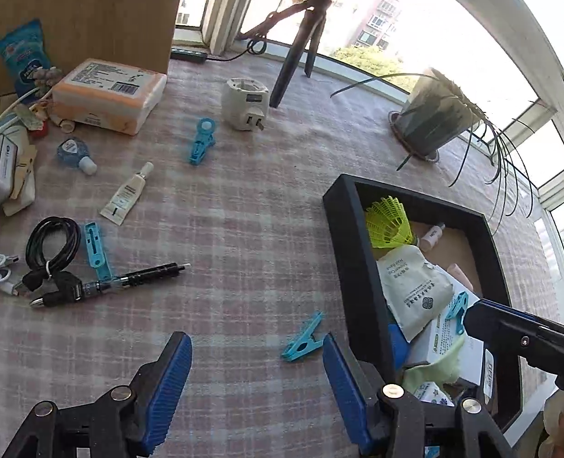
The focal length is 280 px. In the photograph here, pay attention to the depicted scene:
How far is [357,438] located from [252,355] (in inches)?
6.11

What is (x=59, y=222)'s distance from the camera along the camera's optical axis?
181 millimetres

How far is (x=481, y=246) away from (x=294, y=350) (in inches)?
14.66

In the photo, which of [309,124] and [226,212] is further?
[309,124]

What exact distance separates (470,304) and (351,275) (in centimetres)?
18.0

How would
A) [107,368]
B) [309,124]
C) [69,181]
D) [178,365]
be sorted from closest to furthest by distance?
[178,365], [107,368], [69,181], [309,124]

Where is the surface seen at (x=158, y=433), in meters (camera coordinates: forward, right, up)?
(0.058, -0.034, -0.057)

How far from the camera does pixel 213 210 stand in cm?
25.2

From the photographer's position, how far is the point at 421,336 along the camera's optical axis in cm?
25.1

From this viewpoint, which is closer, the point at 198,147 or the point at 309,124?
the point at 198,147

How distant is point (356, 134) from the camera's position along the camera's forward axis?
1.334 feet

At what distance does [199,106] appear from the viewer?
0.315 meters

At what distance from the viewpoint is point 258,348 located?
0.687ft

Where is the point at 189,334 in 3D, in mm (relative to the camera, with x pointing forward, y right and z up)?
(194, -70, -79)

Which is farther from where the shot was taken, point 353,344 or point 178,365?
point 353,344

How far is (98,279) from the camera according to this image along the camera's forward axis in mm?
185

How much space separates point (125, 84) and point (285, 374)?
0.315m

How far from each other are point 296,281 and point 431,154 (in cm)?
39.2

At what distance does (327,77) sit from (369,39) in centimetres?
12.5

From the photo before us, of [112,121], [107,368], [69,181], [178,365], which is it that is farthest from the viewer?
[112,121]

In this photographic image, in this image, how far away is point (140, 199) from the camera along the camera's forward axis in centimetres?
23.1

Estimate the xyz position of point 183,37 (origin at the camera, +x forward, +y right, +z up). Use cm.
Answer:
(36.7, -15.2, 32.4)

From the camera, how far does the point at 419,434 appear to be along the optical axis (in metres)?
0.051
